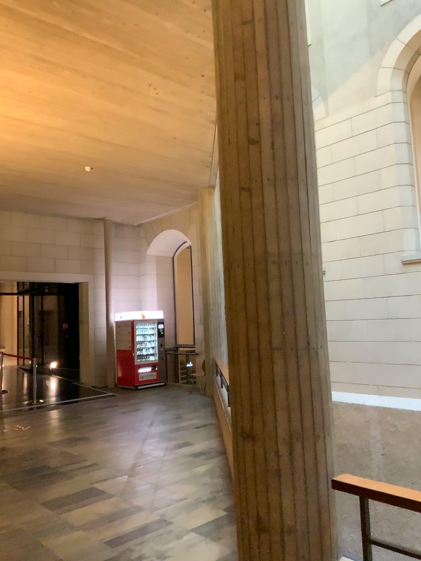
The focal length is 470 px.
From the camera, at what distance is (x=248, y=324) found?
2391mm

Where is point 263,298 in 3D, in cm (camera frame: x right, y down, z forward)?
(27, 12, 234)

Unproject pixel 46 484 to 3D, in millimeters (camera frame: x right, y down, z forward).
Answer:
(-1694, 2176, 4832)

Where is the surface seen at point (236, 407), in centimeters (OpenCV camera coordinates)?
(14, 69, 241)

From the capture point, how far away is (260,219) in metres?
2.37

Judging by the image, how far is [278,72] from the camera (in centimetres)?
244

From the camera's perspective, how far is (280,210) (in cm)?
236

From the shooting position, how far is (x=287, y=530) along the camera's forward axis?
2.21 metres

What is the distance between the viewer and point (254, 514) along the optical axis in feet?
7.52

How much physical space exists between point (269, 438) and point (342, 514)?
68 cm

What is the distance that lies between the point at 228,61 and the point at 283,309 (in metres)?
1.39

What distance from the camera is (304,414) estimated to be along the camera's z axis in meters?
2.28

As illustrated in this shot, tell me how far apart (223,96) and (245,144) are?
1.17ft

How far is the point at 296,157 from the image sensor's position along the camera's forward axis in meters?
2.41

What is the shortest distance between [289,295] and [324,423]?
65 cm

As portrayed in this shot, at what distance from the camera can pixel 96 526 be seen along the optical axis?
154 inches

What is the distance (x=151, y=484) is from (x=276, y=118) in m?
3.86
